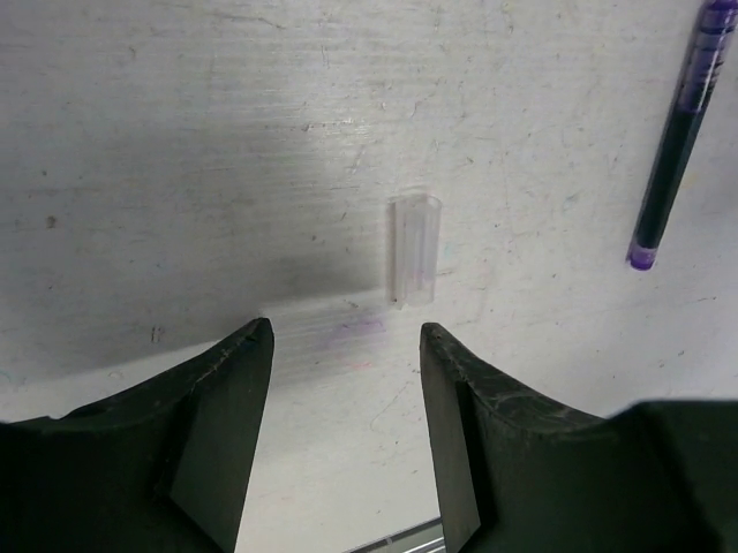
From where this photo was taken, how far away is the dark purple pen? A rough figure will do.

17 centimetres

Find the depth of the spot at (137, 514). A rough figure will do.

7 centimetres

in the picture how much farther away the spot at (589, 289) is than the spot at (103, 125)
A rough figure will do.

12 centimetres

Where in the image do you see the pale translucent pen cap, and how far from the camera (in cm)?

(414, 249), 16 centimetres

